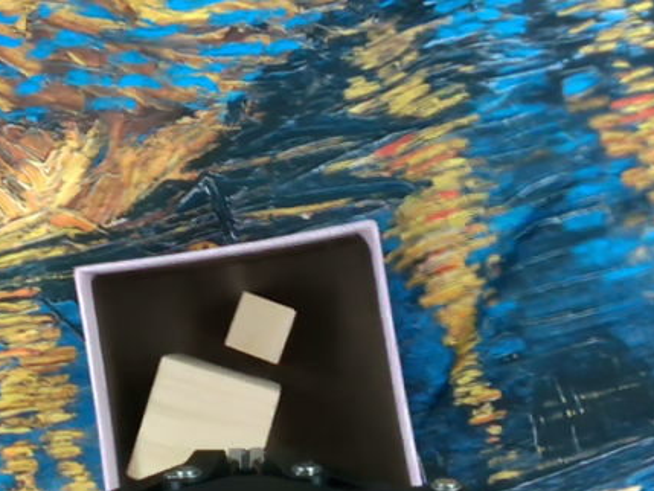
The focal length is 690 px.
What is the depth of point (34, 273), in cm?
40.2
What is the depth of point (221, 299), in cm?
39.2
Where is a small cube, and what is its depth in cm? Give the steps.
Location: (261, 328)
Endpoints: (233, 317), (287, 337)
Apparent size = sqrt((287 - 233)**2 + (337 - 317)**2) = 58 px
Physical size ~ 3.1 cm
Depth = focal length * physical size / apparent size = 690 * 3.1 / 58 = 36.9 cm
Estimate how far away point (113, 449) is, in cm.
34.1
